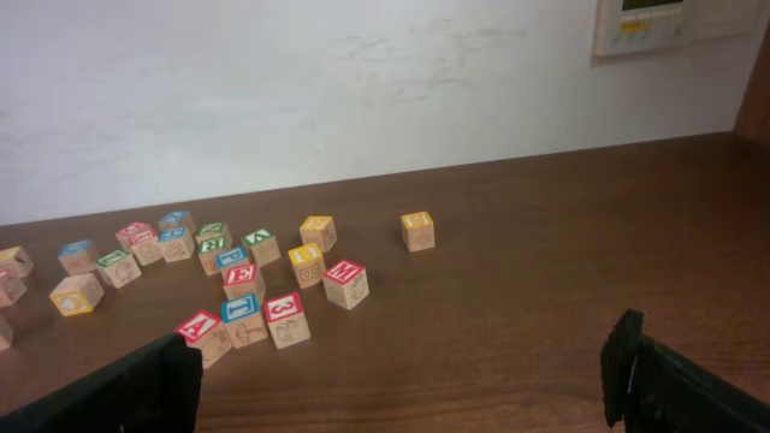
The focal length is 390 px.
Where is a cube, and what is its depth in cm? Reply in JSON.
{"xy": [78, 292], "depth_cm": 39.8}
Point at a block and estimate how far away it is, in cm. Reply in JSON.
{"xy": [286, 322], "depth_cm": 32.4}
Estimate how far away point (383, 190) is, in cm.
58.0
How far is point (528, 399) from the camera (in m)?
0.27
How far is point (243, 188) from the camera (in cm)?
63.3
